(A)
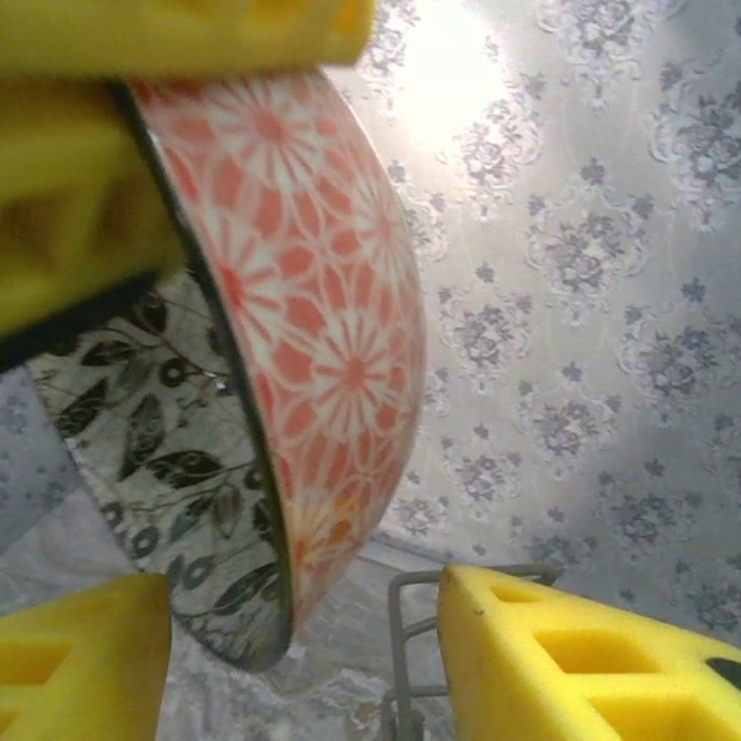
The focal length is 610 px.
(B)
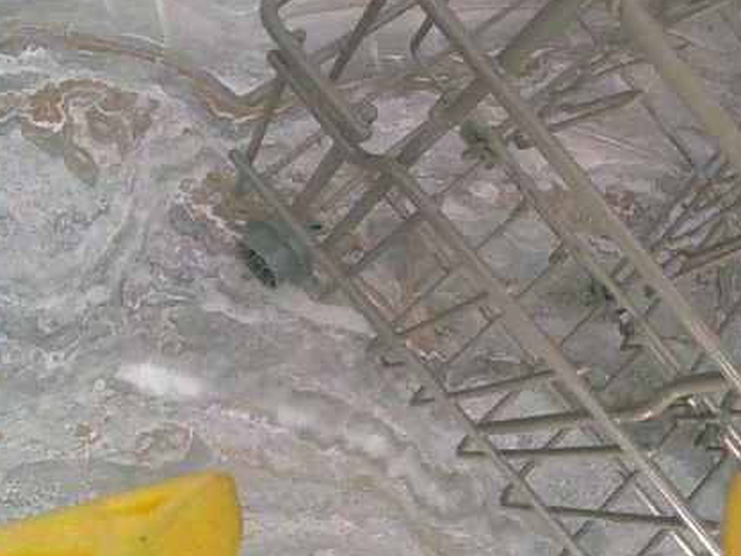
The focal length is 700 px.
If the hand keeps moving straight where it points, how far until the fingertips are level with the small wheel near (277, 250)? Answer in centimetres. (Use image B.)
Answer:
Roughly 19.0 cm.
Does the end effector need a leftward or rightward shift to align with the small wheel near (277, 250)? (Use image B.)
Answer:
Left.
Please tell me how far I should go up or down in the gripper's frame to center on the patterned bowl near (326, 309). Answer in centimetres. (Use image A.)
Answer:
Jog 5.1 cm up.
